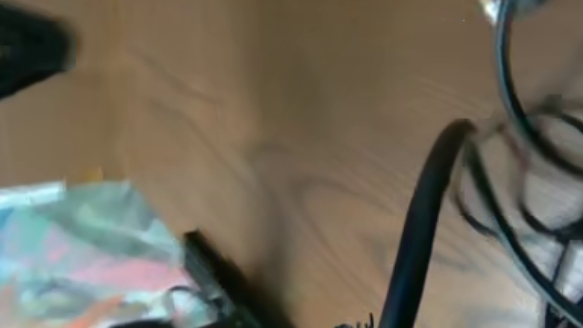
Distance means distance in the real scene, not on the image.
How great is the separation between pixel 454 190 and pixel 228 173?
34.0 cm

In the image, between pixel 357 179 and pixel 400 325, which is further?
pixel 357 179

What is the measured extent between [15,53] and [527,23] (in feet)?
0.826

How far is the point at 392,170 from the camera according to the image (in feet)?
1.153

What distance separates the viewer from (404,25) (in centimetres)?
32.2

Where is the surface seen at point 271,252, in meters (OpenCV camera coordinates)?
(-0.020, 0.095, 0.531)

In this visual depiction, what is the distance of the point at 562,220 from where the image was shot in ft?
0.794

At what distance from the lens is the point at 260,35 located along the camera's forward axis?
0.483 metres

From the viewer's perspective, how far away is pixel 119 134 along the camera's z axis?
0.976m

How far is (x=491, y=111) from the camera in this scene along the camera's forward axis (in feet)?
0.895

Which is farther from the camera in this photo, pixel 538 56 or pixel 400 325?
pixel 538 56

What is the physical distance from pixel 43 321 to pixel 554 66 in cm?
110.0

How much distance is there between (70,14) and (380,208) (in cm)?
71.5

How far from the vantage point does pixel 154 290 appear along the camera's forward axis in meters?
1.165

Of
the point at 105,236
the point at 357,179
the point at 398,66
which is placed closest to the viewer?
the point at 398,66

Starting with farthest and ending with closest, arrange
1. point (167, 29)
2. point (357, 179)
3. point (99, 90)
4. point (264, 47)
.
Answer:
point (99, 90) > point (167, 29) > point (264, 47) > point (357, 179)

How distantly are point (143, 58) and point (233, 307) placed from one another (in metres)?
0.413

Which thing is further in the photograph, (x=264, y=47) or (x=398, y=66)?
(x=264, y=47)

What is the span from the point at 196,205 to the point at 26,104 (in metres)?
0.399

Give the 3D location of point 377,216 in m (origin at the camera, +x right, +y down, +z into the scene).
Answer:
(0.067, 0.040, 0.372)

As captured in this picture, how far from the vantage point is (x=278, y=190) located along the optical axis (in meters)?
0.497

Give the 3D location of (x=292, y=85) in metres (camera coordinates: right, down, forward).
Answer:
(0.003, -0.069, 0.447)

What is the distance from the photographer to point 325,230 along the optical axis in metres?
0.435
